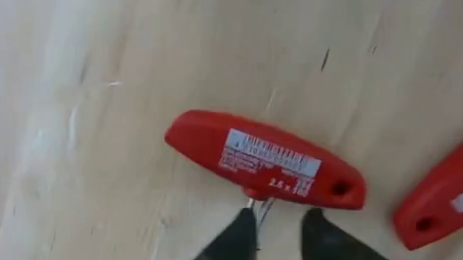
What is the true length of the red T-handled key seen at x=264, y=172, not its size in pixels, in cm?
I'd say 7.2 centimeters.
